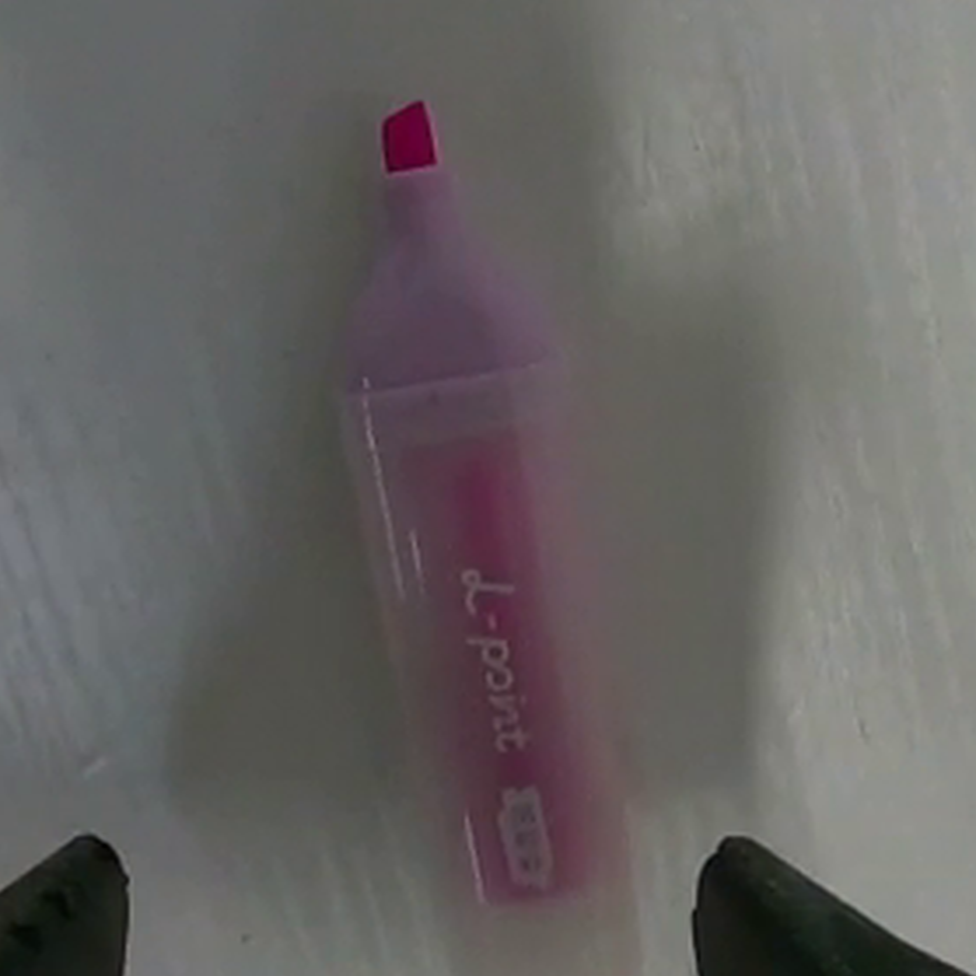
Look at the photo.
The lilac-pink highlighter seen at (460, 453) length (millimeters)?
84 millimeters.
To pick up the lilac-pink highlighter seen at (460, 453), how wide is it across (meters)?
0.022 meters.
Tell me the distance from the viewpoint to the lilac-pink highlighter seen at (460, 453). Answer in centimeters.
13.7 centimeters.
